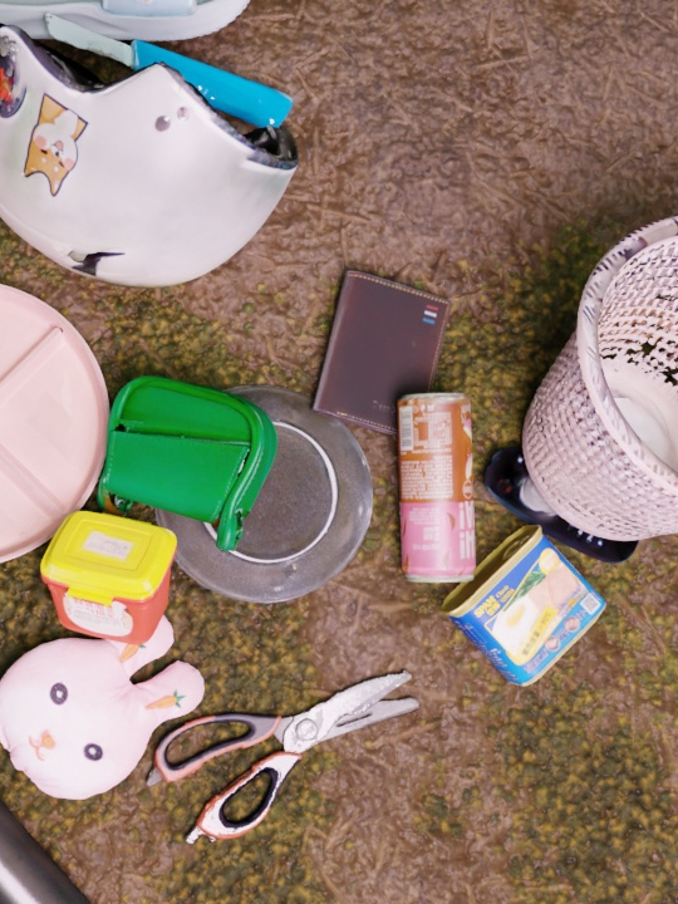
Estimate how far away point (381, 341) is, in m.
0.93
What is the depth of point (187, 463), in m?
0.86
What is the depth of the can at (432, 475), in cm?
91.1
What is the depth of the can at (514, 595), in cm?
91.2
